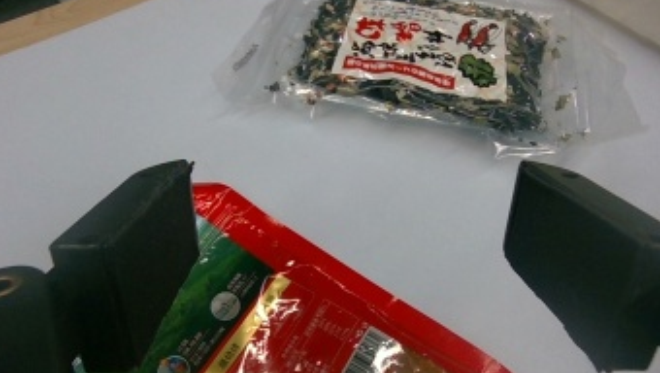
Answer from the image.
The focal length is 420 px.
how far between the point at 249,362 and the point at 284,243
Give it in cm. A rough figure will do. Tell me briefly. 6 cm or so.
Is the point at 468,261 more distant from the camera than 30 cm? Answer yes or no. No
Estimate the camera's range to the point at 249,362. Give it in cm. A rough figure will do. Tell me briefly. Roughly 19 cm from the viewpoint.
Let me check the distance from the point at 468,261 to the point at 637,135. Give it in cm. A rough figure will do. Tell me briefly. About 17 cm.
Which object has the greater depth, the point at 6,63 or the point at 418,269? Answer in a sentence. My answer is the point at 6,63.
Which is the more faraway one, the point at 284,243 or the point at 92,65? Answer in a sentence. I'd go with the point at 92,65.
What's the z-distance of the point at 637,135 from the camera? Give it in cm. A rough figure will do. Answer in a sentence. The depth is 29 cm.
